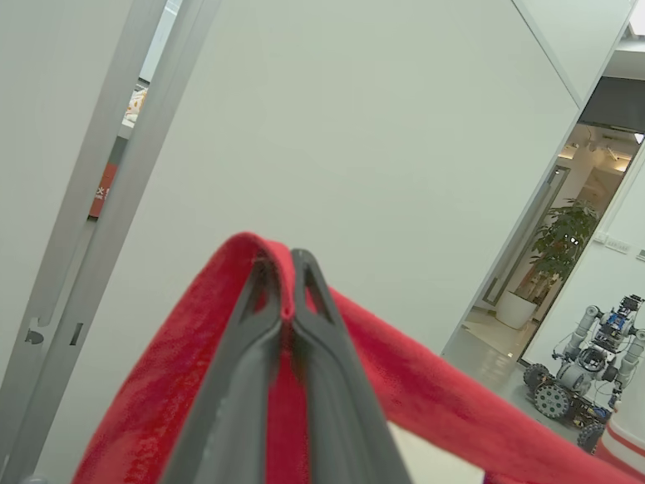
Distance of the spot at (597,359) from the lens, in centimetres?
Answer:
I'd estimate 284.3 centimetres.
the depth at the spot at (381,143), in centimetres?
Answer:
It's about 70.2 centimetres away.
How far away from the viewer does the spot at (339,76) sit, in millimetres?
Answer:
About 598 millimetres.
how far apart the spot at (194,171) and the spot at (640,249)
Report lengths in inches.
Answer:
About 149.2 inches apart.
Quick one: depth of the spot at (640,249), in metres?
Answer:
3.320 metres from the camera.
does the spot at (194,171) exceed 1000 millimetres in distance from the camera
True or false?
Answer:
False
